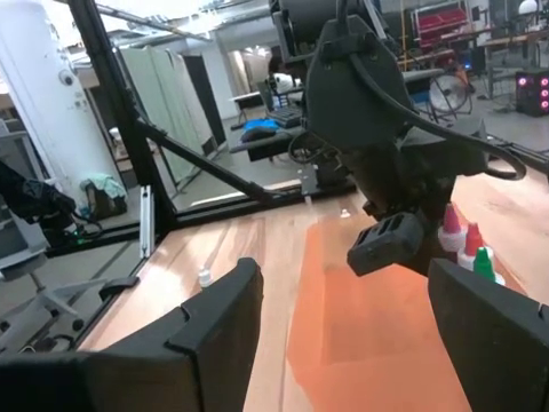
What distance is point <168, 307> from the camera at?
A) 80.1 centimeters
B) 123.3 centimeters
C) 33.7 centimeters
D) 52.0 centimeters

D

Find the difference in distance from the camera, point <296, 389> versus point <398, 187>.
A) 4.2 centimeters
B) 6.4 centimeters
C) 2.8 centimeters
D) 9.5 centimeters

B

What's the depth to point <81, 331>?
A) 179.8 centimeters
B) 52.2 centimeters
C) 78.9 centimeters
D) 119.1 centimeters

B

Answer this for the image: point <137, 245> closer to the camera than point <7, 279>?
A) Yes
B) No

A

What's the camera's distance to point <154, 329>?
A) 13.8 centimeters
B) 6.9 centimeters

B

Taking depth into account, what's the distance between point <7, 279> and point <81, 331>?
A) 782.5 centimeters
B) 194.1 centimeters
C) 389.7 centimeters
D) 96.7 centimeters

B

